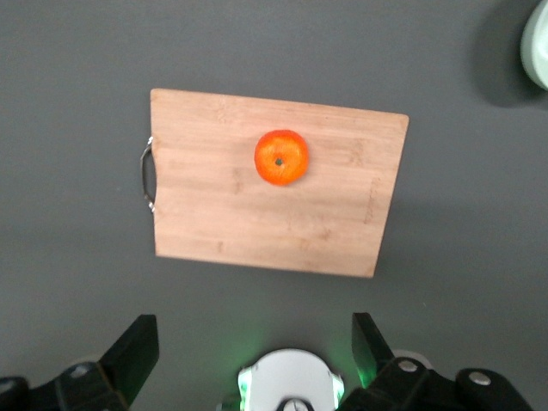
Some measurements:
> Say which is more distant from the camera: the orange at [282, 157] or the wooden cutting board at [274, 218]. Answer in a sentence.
The wooden cutting board is further away.
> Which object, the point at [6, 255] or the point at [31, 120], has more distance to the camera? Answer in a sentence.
The point at [6, 255] is deeper.
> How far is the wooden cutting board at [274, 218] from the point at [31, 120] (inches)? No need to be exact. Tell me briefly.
Approximately 14 in.
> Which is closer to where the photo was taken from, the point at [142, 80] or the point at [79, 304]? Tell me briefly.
Closer: the point at [142, 80]
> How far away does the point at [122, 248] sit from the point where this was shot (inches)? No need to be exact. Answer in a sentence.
It's about 20 in away.
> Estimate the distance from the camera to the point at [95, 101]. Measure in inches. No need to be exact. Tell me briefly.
Maybe 17 in.
